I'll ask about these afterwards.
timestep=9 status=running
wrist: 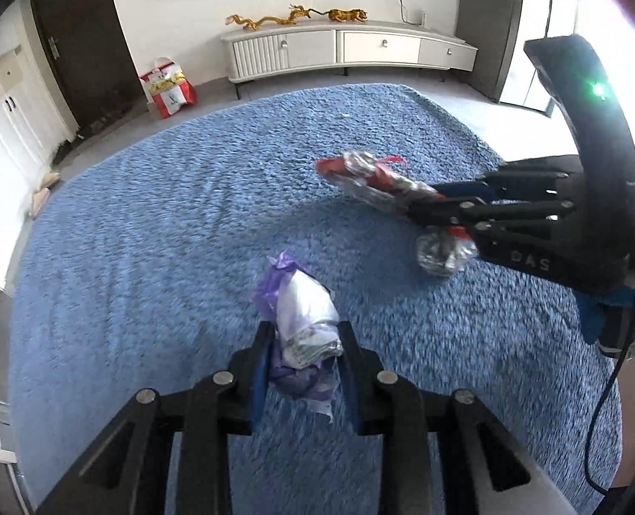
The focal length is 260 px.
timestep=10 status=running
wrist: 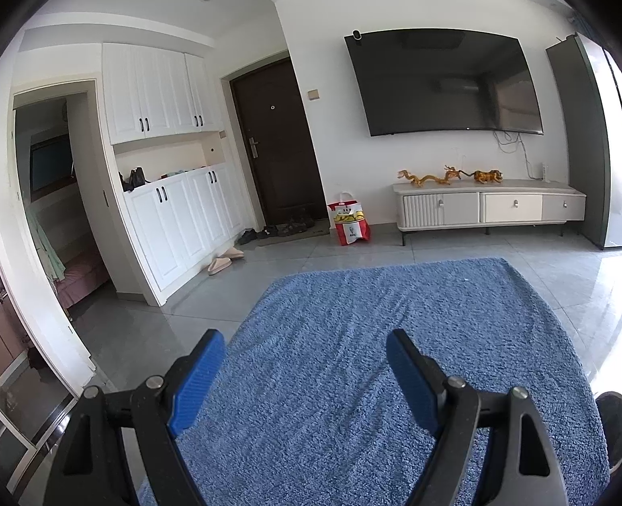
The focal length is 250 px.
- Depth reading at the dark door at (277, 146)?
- 265.1 centimeters
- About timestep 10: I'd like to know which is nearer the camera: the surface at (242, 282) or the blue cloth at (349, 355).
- the blue cloth at (349, 355)
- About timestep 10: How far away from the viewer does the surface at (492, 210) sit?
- 141.6 centimeters
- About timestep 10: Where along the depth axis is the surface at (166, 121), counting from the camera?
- 177.0 centimeters
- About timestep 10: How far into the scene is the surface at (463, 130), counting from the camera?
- 147.6 centimeters
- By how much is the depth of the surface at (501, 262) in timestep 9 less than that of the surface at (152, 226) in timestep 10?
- 161.9 centimeters
